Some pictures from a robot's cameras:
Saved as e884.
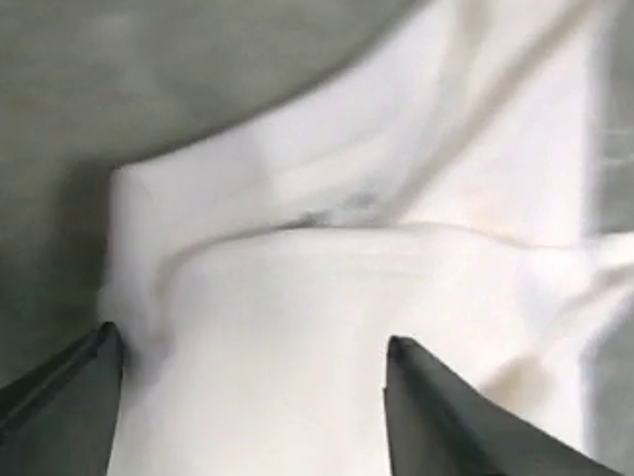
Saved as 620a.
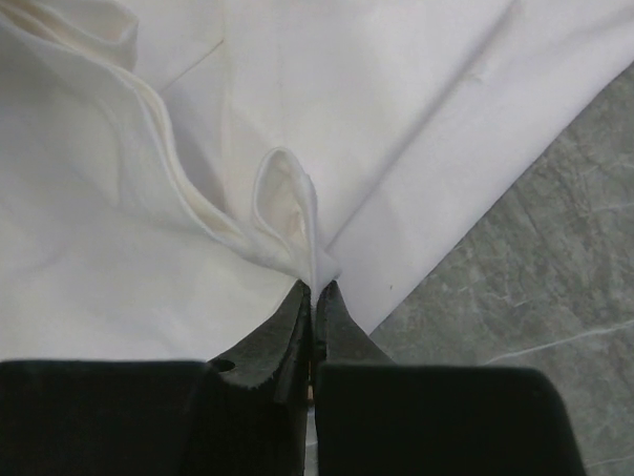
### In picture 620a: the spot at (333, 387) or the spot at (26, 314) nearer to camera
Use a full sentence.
Of the spot at (333, 387) and the spot at (26, 314), the shallower in depth is the spot at (333, 387).

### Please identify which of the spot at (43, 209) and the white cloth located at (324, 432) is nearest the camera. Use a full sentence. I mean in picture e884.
Between the spot at (43, 209) and the white cloth located at (324, 432), the one closer to the camera is the spot at (43, 209).

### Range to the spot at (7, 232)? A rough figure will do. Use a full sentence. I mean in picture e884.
The spot at (7, 232) lies at roughly 7 inches from the camera.

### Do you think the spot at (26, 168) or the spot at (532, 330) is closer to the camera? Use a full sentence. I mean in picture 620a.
Depth-wise, of the spot at (26, 168) and the spot at (532, 330), the nearer is the spot at (26, 168).

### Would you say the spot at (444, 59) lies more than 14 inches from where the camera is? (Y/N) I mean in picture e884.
N.

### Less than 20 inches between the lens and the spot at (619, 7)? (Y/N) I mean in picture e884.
Y.

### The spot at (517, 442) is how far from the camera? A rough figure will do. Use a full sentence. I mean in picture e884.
The camera's distance to the spot at (517, 442) comes out to 4 inches.

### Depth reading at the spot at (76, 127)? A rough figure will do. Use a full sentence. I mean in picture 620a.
The camera is separated from the spot at (76, 127) by 7 inches.

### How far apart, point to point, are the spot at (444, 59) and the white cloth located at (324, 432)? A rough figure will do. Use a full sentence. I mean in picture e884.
From the spot at (444, 59) to the white cloth located at (324, 432) it is 5 inches.

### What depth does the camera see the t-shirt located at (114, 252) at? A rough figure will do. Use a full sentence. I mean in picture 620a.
The t-shirt located at (114, 252) sits 8 inches from the camera.

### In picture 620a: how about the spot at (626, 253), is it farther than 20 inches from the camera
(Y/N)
N.

